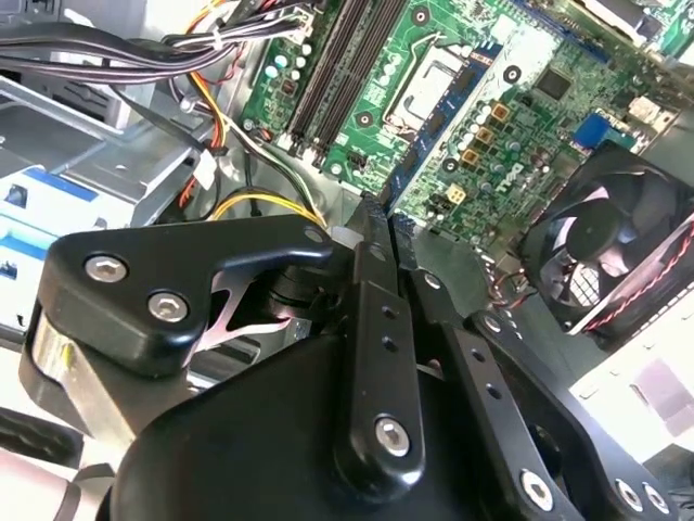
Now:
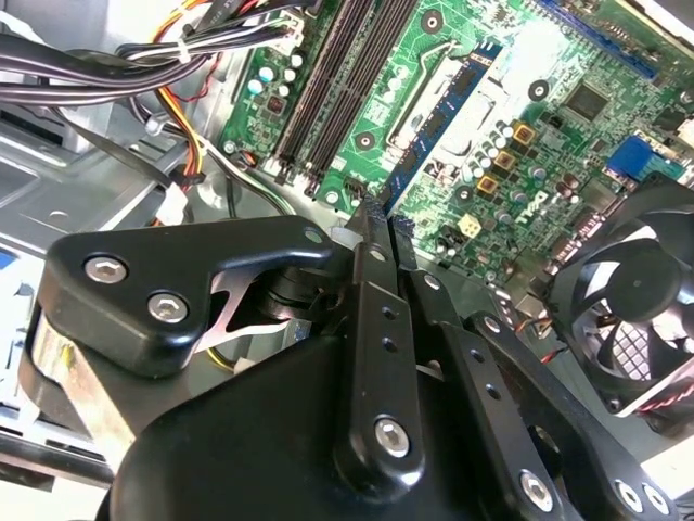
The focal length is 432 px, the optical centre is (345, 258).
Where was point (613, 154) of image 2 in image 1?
[578, 130]
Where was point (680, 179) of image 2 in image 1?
[632, 149]
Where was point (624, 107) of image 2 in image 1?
[585, 89]
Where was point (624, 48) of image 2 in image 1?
[579, 37]
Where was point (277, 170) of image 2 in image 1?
[289, 145]
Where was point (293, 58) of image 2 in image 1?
[303, 47]
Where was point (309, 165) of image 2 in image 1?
[316, 140]
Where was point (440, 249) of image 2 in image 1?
[431, 214]
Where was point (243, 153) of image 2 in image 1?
[260, 130]
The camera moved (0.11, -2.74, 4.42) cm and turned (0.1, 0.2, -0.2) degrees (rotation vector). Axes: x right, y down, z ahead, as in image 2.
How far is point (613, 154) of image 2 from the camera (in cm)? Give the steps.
In image 1: (578, 130)
Lens distortion: small
Without the rotation = (578, 130) rotated by (-0.1, -0.2, 0.2) degrees = (576, 132)
Shift in x = 576 − 613 = -37 px
Pixels from centre = 576 − 345 = 231 px
Depth = (focal length × move right − pixels from centre × move ahead) ÷ shift = (432 × 0.11 − 231 × 4.42) ÷ (-37) = (47.52 − 1021.02) ÷ (-37) = -973.5 ÷ (-37) = 26.3 cm
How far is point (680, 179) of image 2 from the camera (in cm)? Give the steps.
In image 1: (632, 149)
Lens distortion: small
Without the rotation = (632, 149) rotated by (-0.1, -0.2, 0.2) degrees = (630, 151)
Shift in x = 630 − 680 = -50 px
Pixels from centre = 630 − 345 = 285 px
Depth = (focal length × move right − pixels from centre × move ahead) ÷ shift = (432 × 0.11 − 285 × 4.42) ÷ (-50) = (47.52 − 1259.7) ÷ (-50) = -1212.18 ÷ (-50) = 24.2 cm
